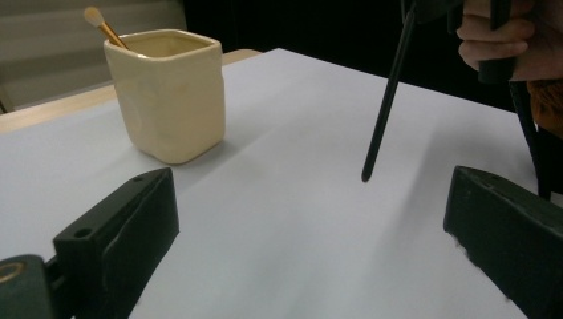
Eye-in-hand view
How wide is the cream cup, so I know how far to open the claw (centimeters)?
Around 9.7 cm.
Camera-to-cream cup range (centimeters)?
Around 24.1 cm.
Okay, and how long is the cream cup (centimeters)?
Around 13.8 cm.
